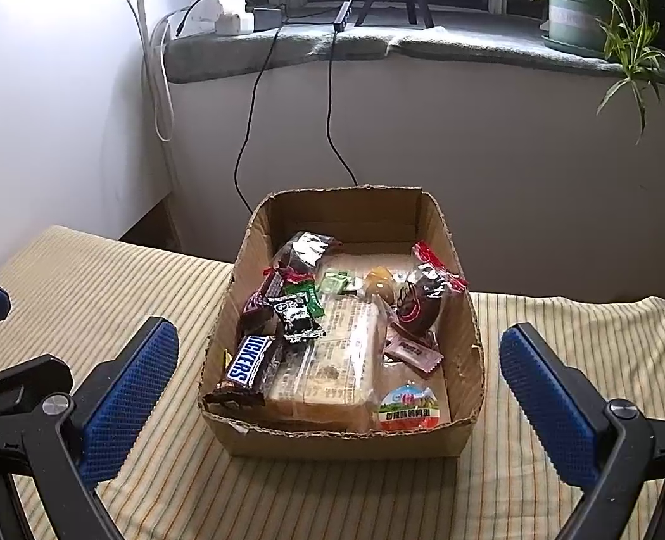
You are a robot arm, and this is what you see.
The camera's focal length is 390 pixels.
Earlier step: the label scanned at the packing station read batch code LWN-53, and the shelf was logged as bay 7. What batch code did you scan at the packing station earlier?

LWN-53

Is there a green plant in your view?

Yes, at the upper right.

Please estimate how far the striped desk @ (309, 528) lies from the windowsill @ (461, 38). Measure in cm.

about 60.2 centimetres

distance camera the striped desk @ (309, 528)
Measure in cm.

about 20.6 centimetres

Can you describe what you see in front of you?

An open cardboard box of packaged snacks sits on a striped cloth between two blue-padded gripper fingers, with a wall and windowsill behind it.

